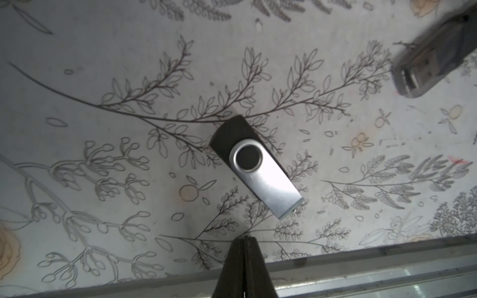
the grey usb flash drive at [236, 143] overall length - 2.1 inches
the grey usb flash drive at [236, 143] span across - 0.7 inches
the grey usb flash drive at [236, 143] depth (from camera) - 2.8 inches
